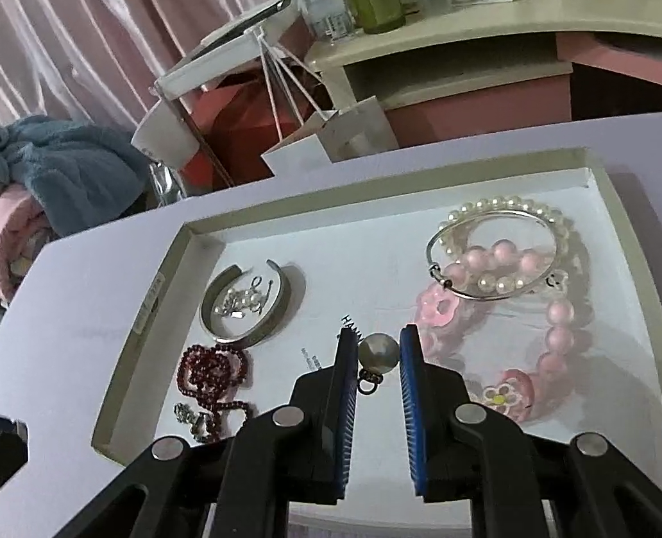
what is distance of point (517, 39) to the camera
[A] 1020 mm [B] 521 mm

B

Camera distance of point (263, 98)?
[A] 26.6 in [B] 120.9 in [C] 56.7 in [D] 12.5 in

A

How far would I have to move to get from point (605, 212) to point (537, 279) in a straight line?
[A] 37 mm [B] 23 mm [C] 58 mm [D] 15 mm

C

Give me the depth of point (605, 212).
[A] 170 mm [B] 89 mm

A

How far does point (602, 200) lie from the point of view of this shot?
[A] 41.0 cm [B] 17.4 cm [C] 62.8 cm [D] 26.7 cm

B

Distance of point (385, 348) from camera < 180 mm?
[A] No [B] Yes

B

